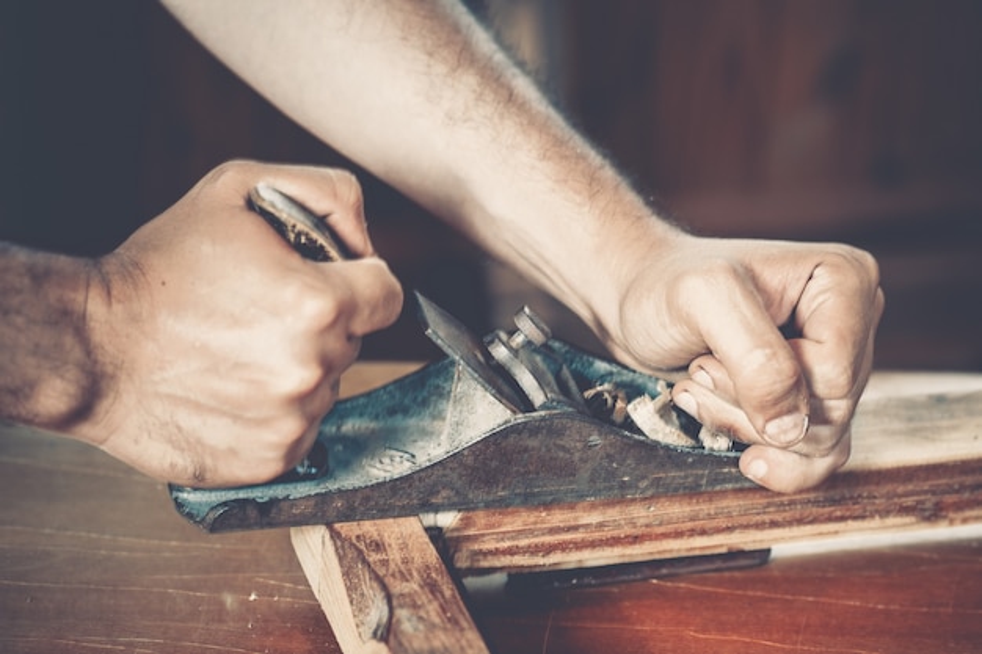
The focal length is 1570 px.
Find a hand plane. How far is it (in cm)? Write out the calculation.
Pixel: (477, 439)
Endpoints: (171, 491), (736, 454)
Apparent size = √((736 - 171)² + (491 - 454)²) = 566 px
Actual size ≈ 20.5 cm
Depth = focal length × actual size / apparent size = 1570 × 20.5 / 566 = 56.9 cm
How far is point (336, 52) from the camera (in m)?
0.679
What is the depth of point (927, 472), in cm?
58.9
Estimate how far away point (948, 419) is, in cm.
61.5
